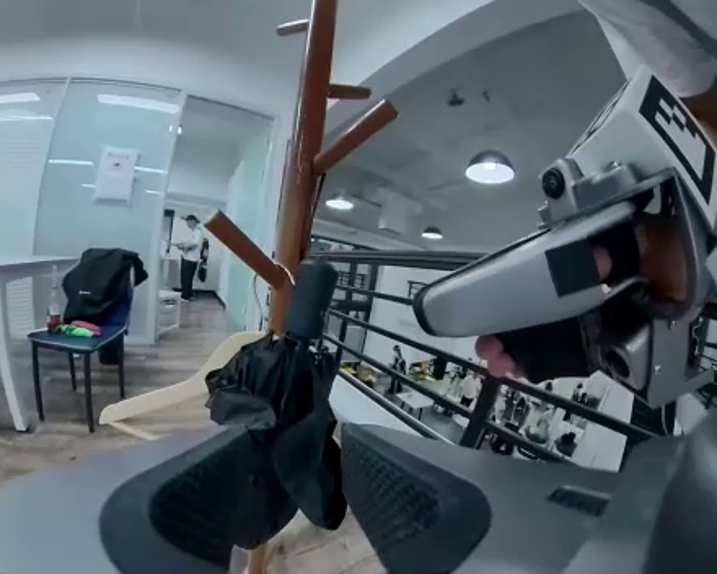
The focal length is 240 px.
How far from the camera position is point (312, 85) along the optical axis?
0.23 m

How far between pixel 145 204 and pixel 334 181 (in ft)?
12.54

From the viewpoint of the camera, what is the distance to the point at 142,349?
1.51m

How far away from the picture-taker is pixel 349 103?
176.5 centimetres

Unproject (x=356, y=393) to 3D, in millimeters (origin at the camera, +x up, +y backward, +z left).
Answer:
(-642, -1413, -3)

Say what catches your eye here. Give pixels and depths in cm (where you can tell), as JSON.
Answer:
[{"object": "brown wooden coat stand", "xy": [308, 137], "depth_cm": 23.0}, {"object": "umbrella", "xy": [277, 398]}, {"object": "paper sheet", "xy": [116, 172], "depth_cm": 133.9}]

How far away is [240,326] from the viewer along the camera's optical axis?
8.199ft

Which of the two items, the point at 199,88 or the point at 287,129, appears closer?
the point at 199,88

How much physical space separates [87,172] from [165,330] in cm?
168.1

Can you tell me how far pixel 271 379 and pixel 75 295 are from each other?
1.48 metres

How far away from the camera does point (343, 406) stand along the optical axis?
1.35m

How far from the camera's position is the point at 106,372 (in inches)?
40.56

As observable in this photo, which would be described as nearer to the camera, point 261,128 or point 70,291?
point 70,291

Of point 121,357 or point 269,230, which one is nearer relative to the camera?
point 121,357

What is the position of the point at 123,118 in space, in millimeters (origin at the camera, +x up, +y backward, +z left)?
(1564, -1287, 1898)

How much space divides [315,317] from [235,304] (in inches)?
112.15

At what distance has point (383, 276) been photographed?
7867mm

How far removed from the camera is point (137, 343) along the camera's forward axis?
62.19 inches
